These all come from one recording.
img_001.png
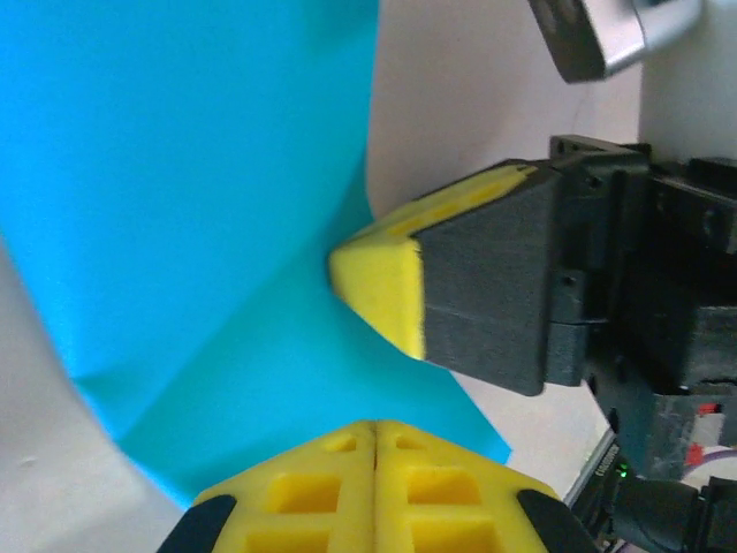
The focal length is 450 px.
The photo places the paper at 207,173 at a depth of 11.3cm.
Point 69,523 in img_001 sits 10.1cm from the camera.
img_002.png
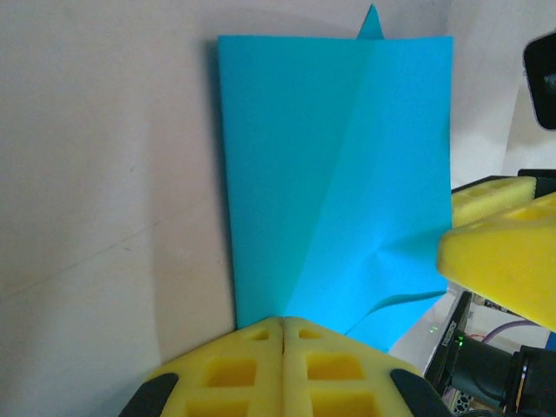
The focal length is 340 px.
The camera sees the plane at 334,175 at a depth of 9.5cm.
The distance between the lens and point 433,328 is 34.7cm.
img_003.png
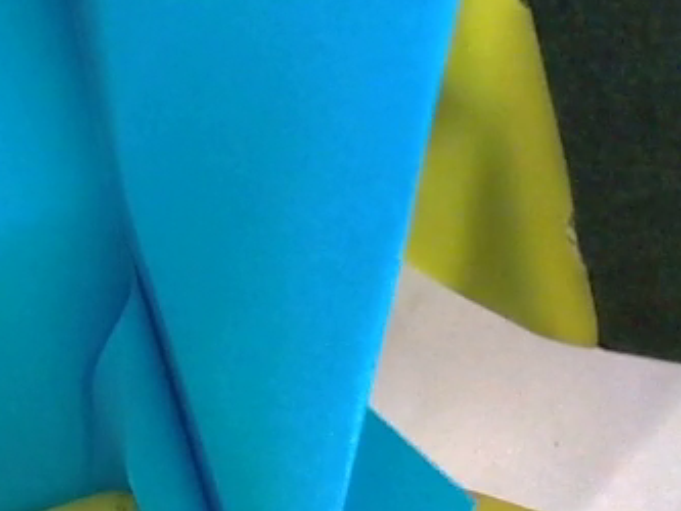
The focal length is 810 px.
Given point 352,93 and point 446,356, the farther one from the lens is point 446,356.
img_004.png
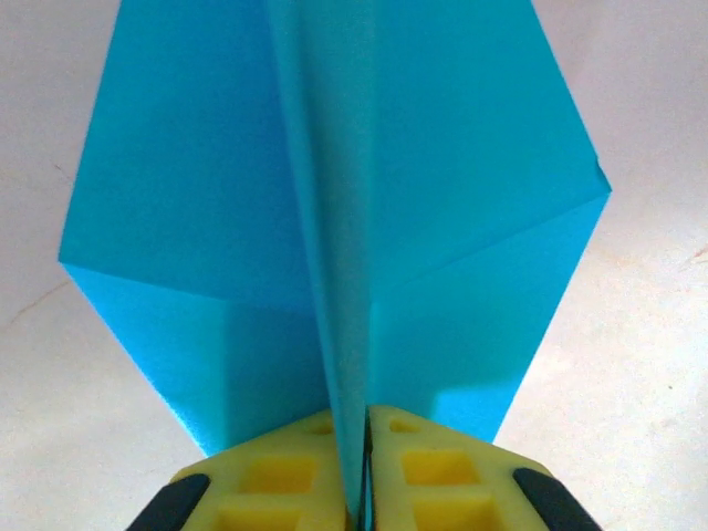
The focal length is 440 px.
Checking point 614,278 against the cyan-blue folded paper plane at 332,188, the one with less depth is the cyan-blue folded paper plane at 332,188.
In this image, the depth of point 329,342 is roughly 7.5cm.
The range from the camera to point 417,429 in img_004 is 7.8cm.
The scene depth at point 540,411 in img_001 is 28.4cm.
